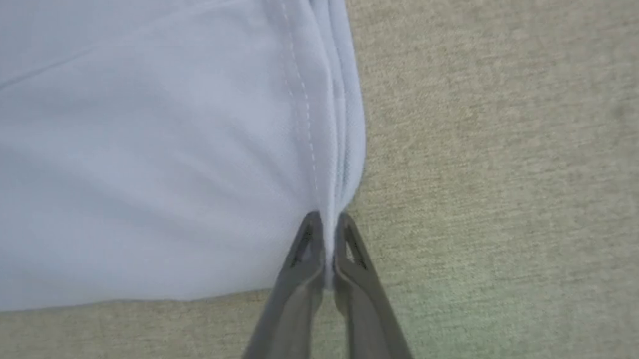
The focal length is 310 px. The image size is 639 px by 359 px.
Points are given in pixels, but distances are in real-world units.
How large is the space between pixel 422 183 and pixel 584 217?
0.161 feet

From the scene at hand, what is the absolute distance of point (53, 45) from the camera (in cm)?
11.8

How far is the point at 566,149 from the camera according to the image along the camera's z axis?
96 millimetres

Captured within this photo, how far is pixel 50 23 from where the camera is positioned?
0.119m

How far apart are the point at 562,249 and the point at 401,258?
0.158 ft

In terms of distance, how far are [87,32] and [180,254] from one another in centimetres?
9.1

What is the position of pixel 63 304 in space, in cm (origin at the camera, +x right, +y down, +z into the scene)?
(-10.4, 5.1, 12.1)

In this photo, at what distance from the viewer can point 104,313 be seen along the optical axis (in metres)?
0.118

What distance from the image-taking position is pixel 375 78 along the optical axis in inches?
4.19

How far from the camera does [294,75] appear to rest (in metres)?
0.106

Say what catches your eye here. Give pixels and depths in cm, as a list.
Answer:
- stitched hem [322, 124]: 10.2 cm

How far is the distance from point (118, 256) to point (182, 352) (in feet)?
0.140

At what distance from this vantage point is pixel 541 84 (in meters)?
0.098

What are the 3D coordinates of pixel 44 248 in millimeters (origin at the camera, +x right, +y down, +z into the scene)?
(-104, 26, 114)

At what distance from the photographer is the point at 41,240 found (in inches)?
4.49
